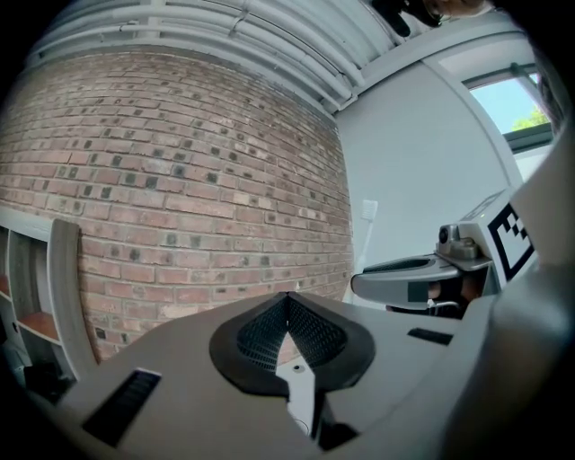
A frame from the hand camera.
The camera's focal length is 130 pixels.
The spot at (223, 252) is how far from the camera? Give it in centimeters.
43.8 cm
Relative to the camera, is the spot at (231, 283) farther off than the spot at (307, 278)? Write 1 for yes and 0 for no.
0
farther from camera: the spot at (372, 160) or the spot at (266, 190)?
the spot at (372, 160)
